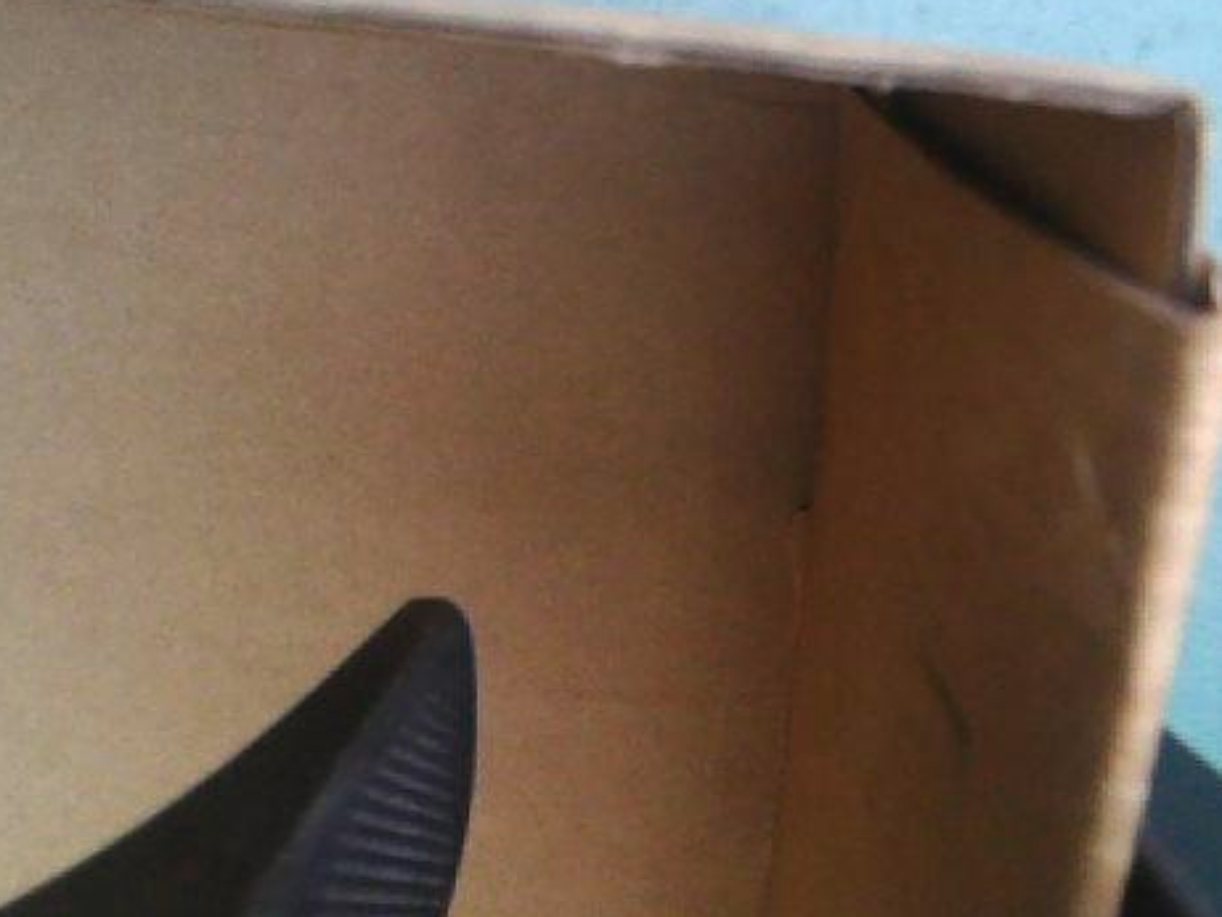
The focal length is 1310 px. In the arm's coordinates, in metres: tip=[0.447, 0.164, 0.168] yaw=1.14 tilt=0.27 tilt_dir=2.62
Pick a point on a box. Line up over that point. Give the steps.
Box: at (780, 372)
Spot straight below the gripper: (699, 522)
Offset right in the picture ≈ 0.011 m
Offset up in the picture ≈ 0.023 m
Picture right, in the arm's axes = (cos(yaw), sin(yaw)) = (cos(1.14), sin(1.14)) = (0.418, 0.909)
Picture up, in the arm's axes = (-sin(yaw), cos(yaw)) = (-0.909, 0.418)
Move = offset right × picture right + offset up × picture up = 0.011 × (0.418, 0.909) + 0.023 × (-0.909, 0.418) = (-0.016, 0.020) m
Goal = tip + move = (0.447, 0.164) + (-0.016, 0.020) = (0.431, 0.184) m
Distance to move = √((-0.016)² + 0.020²) = 0.026 m
Lined up already (within 0.02 m)? 0.026 ≥ 0.02, so no
